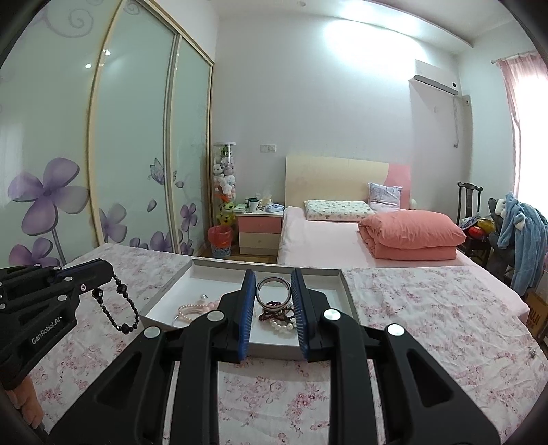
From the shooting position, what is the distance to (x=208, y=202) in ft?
7.76

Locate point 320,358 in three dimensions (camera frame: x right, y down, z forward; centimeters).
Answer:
(1.7, 5.0, 6.5)

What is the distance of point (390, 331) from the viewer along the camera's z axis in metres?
0.06

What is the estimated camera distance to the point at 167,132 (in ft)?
4.63

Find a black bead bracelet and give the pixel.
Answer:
(118,309)

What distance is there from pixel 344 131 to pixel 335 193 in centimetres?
72.2

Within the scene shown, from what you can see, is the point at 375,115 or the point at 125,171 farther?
the point at 375,115

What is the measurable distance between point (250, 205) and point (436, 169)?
2.40 m

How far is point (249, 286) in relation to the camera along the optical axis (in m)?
0.10

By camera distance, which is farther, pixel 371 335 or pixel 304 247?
pixel 304 247

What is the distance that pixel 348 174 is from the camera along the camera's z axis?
7.092ft

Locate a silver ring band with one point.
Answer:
[273, 290]

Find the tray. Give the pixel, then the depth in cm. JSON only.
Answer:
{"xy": [337, 274], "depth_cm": 41.1}

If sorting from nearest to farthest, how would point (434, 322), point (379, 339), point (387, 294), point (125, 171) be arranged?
1. point (379, 339)
2. point (434, 322)
3. point (387, 294)
4. point (125, 171)

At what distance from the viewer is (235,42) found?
1887 millimetres

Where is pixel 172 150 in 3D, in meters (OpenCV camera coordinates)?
(-0.831, -0.589, 1.533)

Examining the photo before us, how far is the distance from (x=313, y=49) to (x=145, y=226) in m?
2.56

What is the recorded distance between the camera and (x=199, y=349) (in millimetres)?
58

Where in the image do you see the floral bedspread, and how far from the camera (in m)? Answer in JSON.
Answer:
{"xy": [427, 308], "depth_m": 0.301}

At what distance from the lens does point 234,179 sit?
2.23 meters

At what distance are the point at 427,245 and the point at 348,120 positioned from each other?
5.407 feet
